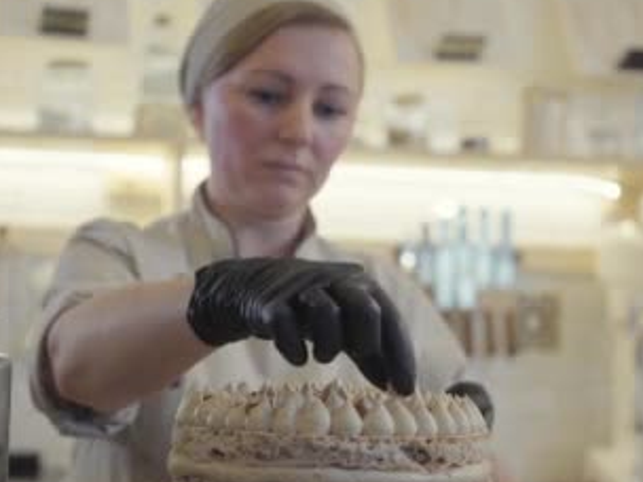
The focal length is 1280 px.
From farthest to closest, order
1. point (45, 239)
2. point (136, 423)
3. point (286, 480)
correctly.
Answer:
point (45, 239)
point (136, 423)
point (286, 480)

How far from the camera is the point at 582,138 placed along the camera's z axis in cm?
332

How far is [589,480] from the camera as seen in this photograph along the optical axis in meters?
3.46

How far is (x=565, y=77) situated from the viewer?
3539 mm

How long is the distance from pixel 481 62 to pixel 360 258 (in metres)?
1.59

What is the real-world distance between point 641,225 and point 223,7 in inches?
82.5

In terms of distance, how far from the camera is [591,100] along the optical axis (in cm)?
335

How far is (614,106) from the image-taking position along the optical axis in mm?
3346

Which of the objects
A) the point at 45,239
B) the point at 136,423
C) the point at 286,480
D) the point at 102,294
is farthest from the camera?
the point at 45,239

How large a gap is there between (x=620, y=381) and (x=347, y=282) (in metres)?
2.53

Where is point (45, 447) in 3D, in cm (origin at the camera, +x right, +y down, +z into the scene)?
(-68, 51, 309)

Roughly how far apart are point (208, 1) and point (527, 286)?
117 cm

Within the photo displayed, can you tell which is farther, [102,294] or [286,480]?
[102,294]

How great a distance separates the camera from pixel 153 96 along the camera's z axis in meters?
3.03

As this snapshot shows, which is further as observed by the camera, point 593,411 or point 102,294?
point 593,411

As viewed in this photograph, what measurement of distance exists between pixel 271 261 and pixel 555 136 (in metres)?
2.46

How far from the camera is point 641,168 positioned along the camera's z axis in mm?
3287

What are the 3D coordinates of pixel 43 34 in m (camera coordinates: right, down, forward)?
(-0.66, -0.49, 3.02)

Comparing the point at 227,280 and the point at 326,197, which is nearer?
the point at 227,280

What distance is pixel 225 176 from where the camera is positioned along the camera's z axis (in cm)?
158

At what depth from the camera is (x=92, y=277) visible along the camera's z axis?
5.07 ft

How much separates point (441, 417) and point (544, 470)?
8.68 ft

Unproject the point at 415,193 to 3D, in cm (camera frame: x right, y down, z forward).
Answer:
(26, -13, 350)
